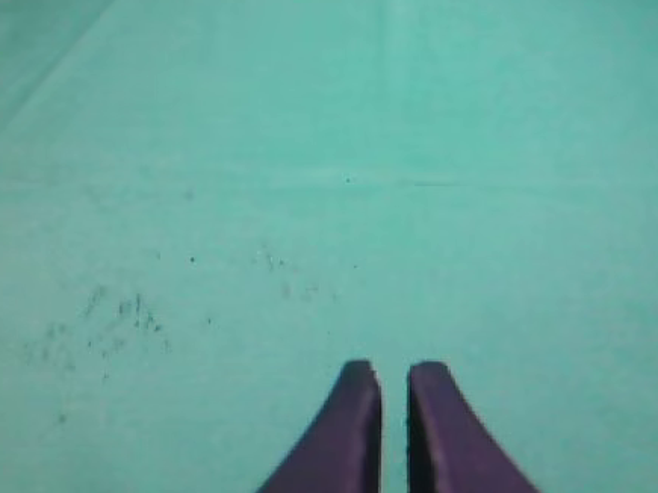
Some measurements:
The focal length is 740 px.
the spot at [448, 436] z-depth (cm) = 9.1
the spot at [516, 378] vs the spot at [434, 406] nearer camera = spot at [434, 406]
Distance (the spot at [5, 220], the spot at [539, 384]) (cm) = 29.0
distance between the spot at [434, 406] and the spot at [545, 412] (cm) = 19.6
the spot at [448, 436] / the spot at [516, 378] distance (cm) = 21.2
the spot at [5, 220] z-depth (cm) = 41.4
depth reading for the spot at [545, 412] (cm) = 27.9
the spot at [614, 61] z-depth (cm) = 47.3
